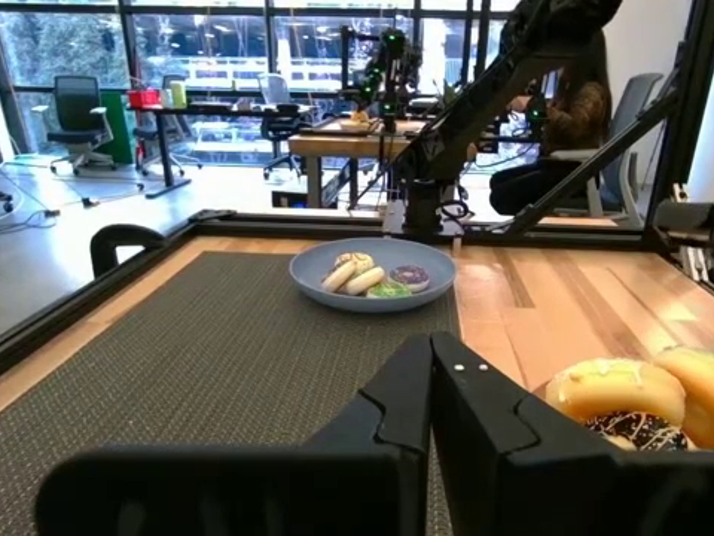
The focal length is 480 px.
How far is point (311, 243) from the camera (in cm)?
77.0
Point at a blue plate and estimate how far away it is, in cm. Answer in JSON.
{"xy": [393, 252], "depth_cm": 67.6}
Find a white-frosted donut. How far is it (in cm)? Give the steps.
Position in the image: (344, 273)
Edges: (326, 290), (353, 262)
Apparent span = √((353 − 326)² + (290 − 262)²) = 39 px
Actual span ≈ 4.6 cm
Depth = focal length × actual span ÷ apparent span = 480 × 4.6 ÷ 39 = 56.6 cm
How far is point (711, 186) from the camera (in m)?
3.584
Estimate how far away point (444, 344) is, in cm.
9.7
